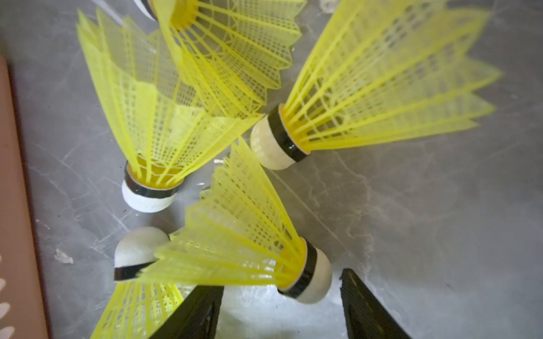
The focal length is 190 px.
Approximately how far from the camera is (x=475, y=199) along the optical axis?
9.9cm

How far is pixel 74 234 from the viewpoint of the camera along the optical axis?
0.430 ft

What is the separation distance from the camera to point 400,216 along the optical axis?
10.4cm

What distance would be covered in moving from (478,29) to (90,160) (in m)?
0.229

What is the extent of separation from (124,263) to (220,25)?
0.420 feet

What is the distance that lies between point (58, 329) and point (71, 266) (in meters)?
0.049

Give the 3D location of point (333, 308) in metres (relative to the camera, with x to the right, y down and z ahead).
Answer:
(0.033, 0.076, 0.113)

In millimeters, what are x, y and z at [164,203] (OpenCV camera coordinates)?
(-61, 16, 103)

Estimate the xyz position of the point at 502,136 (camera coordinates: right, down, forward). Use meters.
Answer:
(0.111, -0.016, 0.094)

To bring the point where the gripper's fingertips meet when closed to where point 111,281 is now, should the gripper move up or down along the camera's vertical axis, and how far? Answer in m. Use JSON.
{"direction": "down", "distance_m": 0.020}

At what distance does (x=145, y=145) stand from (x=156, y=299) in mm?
77

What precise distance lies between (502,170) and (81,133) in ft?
0.798

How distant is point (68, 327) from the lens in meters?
0.139

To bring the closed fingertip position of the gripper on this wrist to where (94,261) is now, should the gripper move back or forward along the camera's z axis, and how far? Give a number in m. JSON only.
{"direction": "forward", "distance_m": 0.036}

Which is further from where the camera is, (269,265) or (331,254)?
(331,254)

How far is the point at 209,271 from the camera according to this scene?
74 millimetres

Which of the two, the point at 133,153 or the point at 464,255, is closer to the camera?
the point at 133,153

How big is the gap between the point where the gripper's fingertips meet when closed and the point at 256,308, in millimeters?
40

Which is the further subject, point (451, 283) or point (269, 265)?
point (451, 283)

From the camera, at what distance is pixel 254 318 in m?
0.120

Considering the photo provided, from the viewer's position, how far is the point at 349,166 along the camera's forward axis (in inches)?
4.13

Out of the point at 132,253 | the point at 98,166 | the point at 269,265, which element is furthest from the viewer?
the point at 98,166

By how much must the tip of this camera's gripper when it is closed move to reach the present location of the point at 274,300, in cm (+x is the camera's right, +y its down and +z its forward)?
(-0.3, 2.4, 2.2)

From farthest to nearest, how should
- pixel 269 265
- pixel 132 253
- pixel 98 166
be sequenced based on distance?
1. pixel 98 166
2. pixel 132 253
3. pixel 269 265

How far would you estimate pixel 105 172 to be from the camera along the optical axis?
12.4cm

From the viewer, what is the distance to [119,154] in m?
0.122

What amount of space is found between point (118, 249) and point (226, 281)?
0.070m
